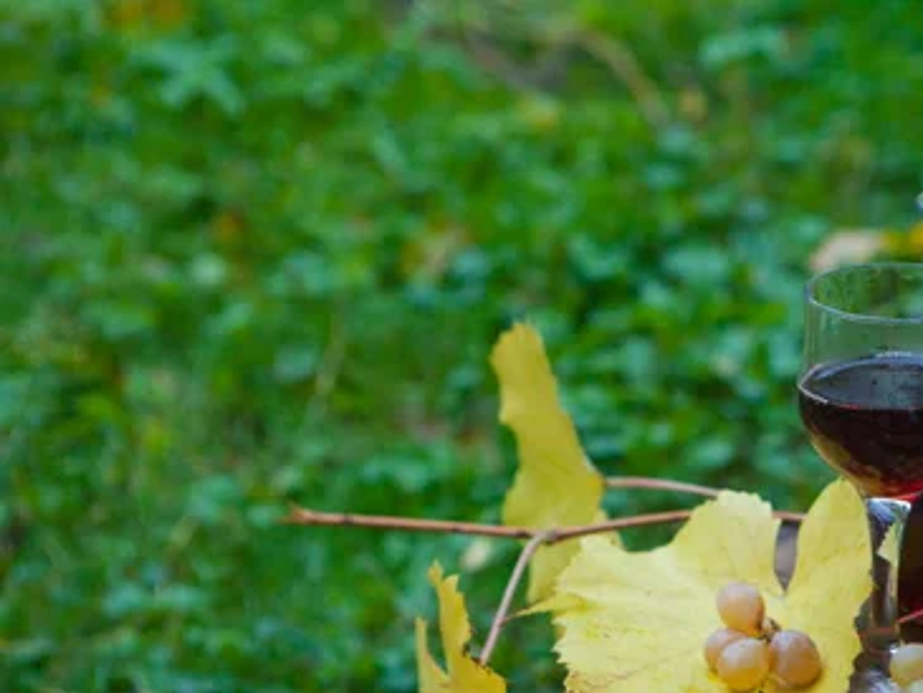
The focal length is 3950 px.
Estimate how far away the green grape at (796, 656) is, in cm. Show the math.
Endpoints: (796, 630), (796, 691)
Real size ≈ 2.2 cm
Size in pixels = 691 - 630 = 61 px
Depth = focal length · real size / size in pixels = 3950 · 2.2 / 61 = 142.5 cm
